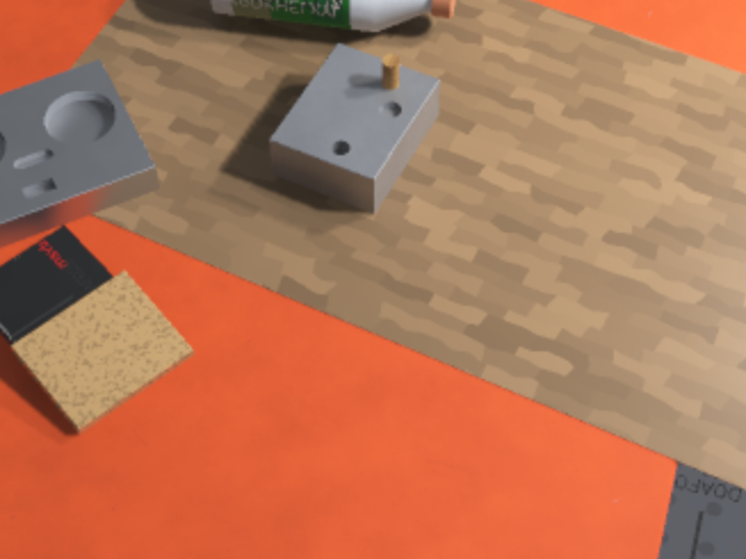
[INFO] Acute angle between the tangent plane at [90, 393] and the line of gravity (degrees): 81
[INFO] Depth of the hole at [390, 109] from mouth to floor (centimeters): 0.5
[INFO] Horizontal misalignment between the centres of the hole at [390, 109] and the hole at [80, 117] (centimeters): 21.0
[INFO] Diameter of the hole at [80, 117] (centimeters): 4.8
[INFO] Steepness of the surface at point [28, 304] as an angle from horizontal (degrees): 0
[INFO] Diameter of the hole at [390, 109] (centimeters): 1.4
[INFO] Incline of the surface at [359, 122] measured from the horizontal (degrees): 0
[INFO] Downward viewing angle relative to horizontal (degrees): 54
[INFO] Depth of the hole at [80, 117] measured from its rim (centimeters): 0.9
